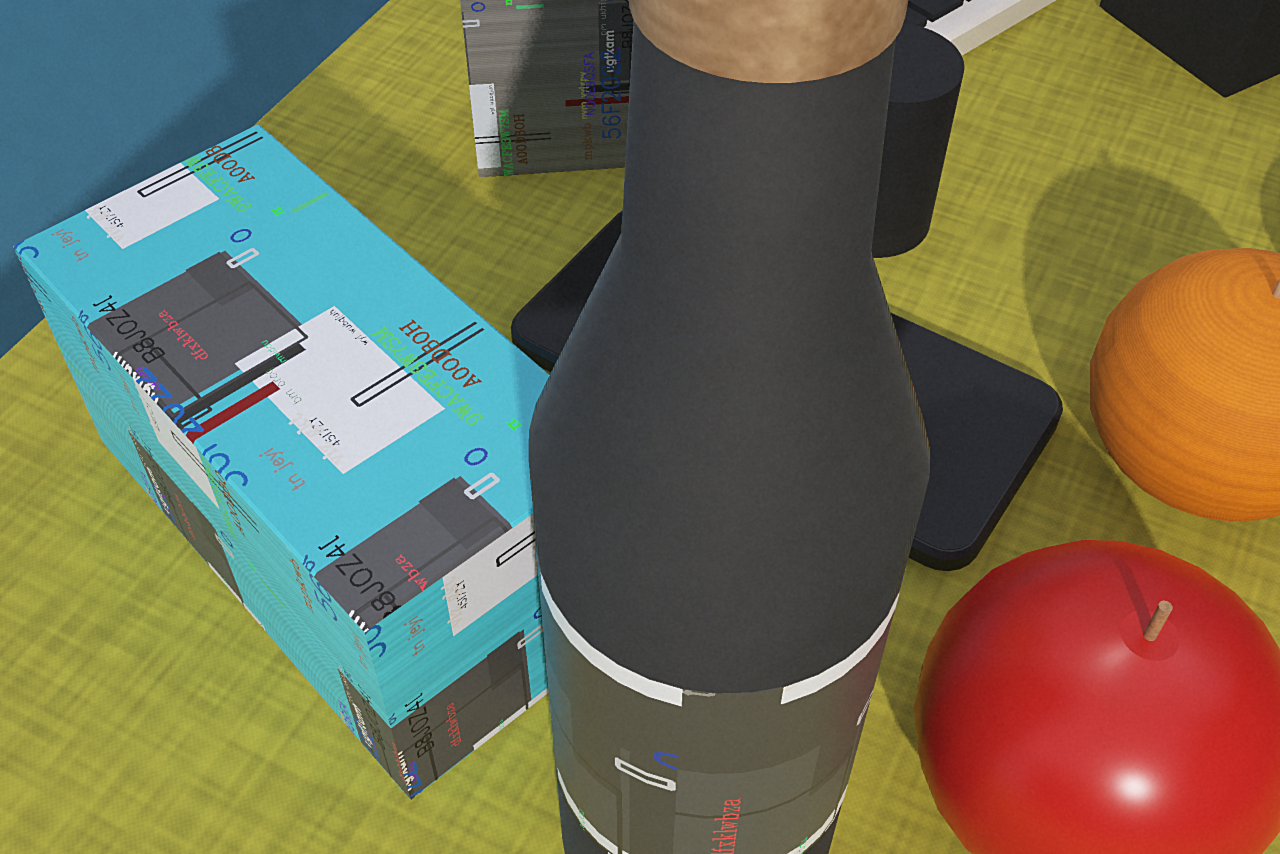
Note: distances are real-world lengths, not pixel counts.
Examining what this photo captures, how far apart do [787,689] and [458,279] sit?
244 mm

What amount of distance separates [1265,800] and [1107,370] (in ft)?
0.403

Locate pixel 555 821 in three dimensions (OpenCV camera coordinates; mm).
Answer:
(-19, 89, 319)

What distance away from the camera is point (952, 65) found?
0.401 m

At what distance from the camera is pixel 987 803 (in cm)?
27.4

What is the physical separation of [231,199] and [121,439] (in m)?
0.070

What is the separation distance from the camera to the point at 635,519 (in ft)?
0.622

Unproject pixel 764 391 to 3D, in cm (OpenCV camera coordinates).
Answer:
(1.5, -0.4, 17.5)

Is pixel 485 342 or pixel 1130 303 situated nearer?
pixel 485 342

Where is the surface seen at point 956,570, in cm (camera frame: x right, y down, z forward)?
(8.1, 3.7, 36.2)

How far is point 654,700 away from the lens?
0.216m

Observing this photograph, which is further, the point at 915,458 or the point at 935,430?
the point at 935,430

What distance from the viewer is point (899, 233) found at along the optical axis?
429mm

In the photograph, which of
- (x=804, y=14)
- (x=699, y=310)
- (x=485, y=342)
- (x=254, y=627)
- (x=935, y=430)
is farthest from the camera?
(x=935, y=430)

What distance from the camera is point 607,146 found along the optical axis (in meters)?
0.453

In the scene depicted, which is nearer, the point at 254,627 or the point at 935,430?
the point at 254,627

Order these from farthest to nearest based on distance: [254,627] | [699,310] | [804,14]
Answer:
[254,627] → [699,310] → [804,14]

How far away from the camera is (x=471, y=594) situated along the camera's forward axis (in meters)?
0.285

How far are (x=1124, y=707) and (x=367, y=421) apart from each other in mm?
160

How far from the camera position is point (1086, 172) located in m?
0.462

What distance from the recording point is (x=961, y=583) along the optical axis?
14.17 inches

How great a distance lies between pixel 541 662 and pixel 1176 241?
24.9cm

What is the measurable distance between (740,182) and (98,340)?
20.5 cm
